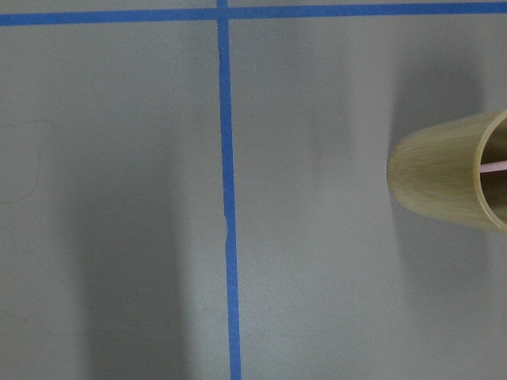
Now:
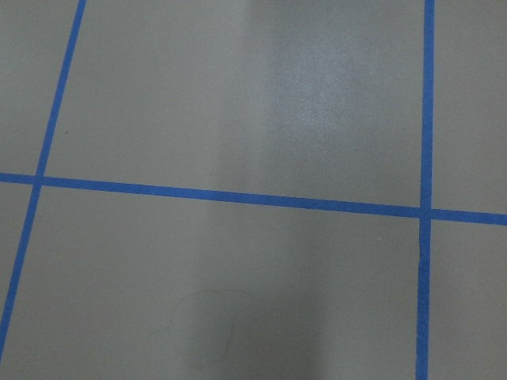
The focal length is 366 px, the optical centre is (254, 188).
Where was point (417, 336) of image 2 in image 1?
[222, 135]
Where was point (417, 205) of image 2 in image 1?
[214, 5]
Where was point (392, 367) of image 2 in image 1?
[201, 167]
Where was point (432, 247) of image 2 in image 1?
[230, 48]
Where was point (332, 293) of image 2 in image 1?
[137, 107]
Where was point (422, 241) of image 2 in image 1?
[221, 43]
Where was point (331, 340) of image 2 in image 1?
[141, 153]
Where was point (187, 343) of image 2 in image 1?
out of view
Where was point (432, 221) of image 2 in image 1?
[229, 21]
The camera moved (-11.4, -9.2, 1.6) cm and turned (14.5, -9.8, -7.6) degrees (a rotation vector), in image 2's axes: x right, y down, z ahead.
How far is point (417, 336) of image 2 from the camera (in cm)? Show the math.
Same point in image 1: (222, 135)
Lens distortion: small
Without the rotation = (222, 135) rotated by (-14.5, 9.8, 7.6) degrees = (286, 229)
Shift in x = 286 - 417 = -131 px
Pixels from centre = 286 - 254 = 32 px
Depth = (focal length * move right - pixels from centre * move ahead) / shift = (366 * (-11.4) - 32 * 1.6) / (-131) = (-4172.4 - 51.2) / (-131) = -4223.6 / (-131) = 32.2 cm
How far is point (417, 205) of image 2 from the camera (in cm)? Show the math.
Same point in image 1: (214, 5)
Lens distortion: small
Without the rotation = (214, 5) rotated by (-14.5, 9.8, 7.6) degrees = (294, 110)
Shift in x = 294 - 417 = -123 px
Pixels from centre = 294 - 254 = 40 px
Depth = (focal length * move right - pixels from centre * move ahead) / shift = (366 * (-11.4) - 40 * 1.6) / (-123) = (-4172.4 - 64) / (-123) = -4236.4 / (-123) = 34.4 cm
